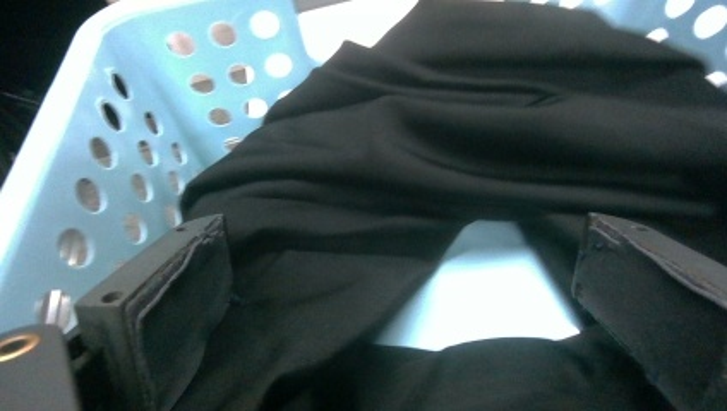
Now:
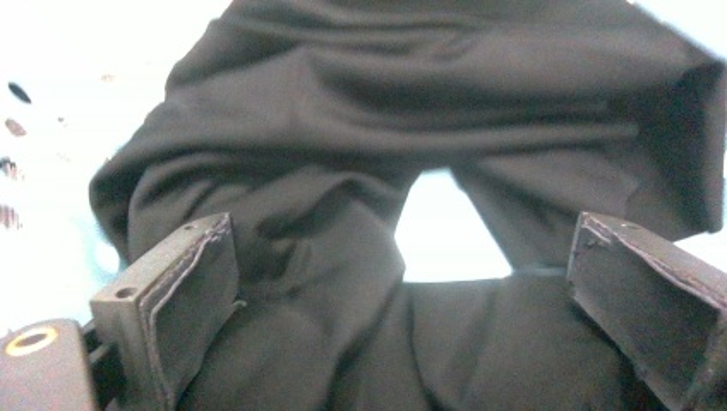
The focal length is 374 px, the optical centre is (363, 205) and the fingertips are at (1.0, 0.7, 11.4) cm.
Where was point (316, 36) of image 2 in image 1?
[404, 90]
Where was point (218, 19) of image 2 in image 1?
[319, 69]
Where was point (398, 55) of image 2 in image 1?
[480, 107]
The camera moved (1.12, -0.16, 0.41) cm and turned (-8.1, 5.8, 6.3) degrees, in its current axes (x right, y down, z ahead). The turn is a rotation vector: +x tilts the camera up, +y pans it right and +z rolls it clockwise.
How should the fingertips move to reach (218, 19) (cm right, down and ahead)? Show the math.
Same point in image 1: (319, 69)
Lens distortion: small
Without the rotation = (319, 69) rotated by (8.1, -5.8, -6.3) degrees = (257, 10)
Disparity in x = 257 - 218 = 39 px
Pixels from centre = 257 - 363 = -106 px
Depth = (focal length × move right - pixels from centre × move ahead) / disparity = (374 × 1.12 - (-106) × 0.41) / 39 = (418.88 - (-43.46)) / 39 = 462.34 / 39 = 11.9 cm
Right of the camera = (x - centre x) × depth / focal length = (218 - 363) × 11.9 / 374 = -4.6 cm
Down from the camera = (y - centre y) × depth / focal length = (19 - 205) × 11.9 / 374 = -5.9 cm
From the fingertips = (right, down, depth) - fingertips = (-4.6, -5.9, 11.9) - (1.0, 0.7, 11.4) = (-5.6, -6.6, 0.5) cm
Between the fingers? no
